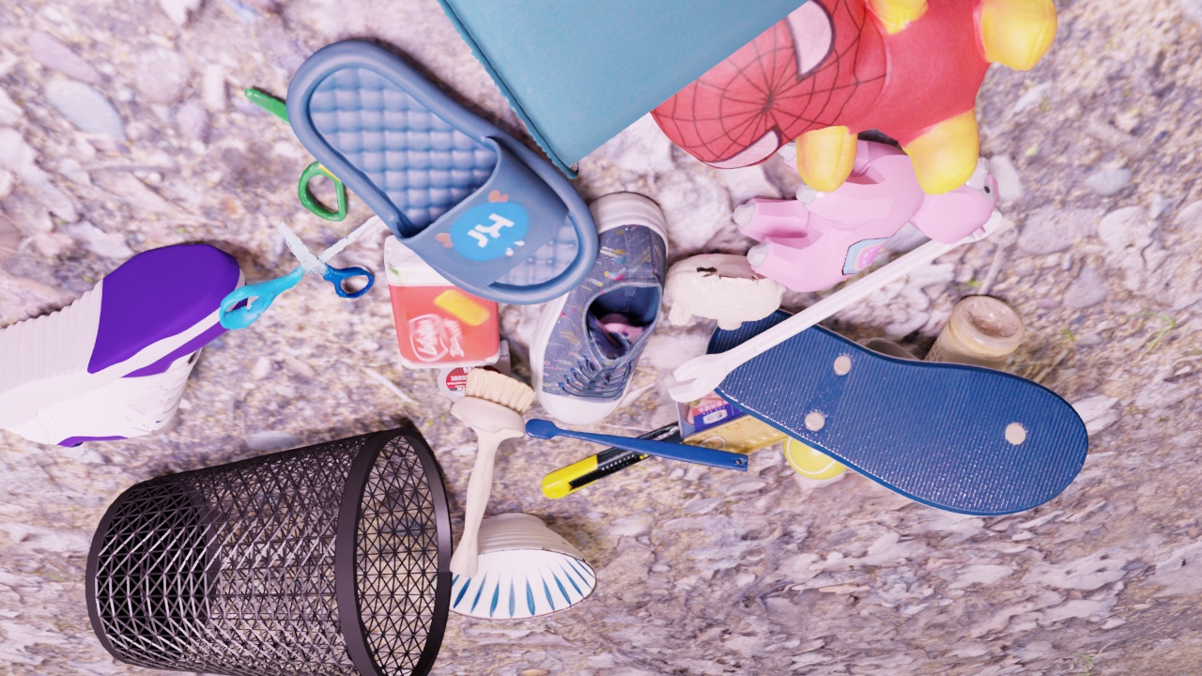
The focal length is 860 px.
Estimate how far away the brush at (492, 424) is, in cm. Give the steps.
Opposite edges: (517, 380), (451, 571)
True size across the line of sight ≈ 17.3 cm
Size in pixels = √((517 − 451)² + (571 − 380)²) = 202 px
Depth = focal length × true size ÷ size in pixels = 860 × 17.3 ÷ 202 = 73.7 cm
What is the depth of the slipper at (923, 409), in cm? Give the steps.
Opposite edges: (725, 380), (1083, 467)
True size across the line of sight ≈ 29.2 cm
Size in pixels = √((1083 − 725)² + (467 − 380)²) = 368 px
Depth = focal length × true size ÷ size in pixels = 860 × 29.2 ÷ 368 = 68.2 cm
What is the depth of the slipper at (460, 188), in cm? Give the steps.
Opposite edges: (295, 74), (583, 278)
True size across the line of sight ≈ 21.4 cm
Size in pixels = √((583 − 295)² + (278 − 74)²) = 353 px
Depth = focal length × true size ÷ size in pixels = 860 × 21.4 ÷ 353 = 52.1 cm
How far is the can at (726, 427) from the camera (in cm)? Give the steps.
Opposite edges: (679, 416), (787, 436)
True size across the line of sight ≈ 9.6 cm
Size in pixels = √((787 − 679)² + (436 − 416)²) = 110 px
Depth = focal length × true size ÷ size in pixels = 860 × 9.6 ÷ 110 = 75.1 cm
